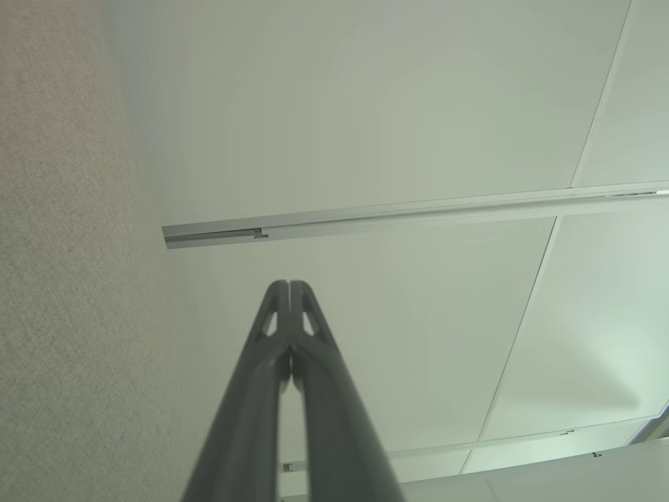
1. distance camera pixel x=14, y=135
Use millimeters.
The camera is 173 millimeters from pixel x=14, y=135.
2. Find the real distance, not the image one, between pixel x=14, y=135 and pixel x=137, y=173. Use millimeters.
181 millimeters
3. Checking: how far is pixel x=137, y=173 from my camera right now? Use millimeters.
Somewhere near 351 millimeters.
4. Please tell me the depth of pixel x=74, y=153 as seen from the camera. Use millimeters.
The camera is 231 millimeters from pixel x=74, y=153.
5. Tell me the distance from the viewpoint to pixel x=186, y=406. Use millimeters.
Close to 425 millimeters.
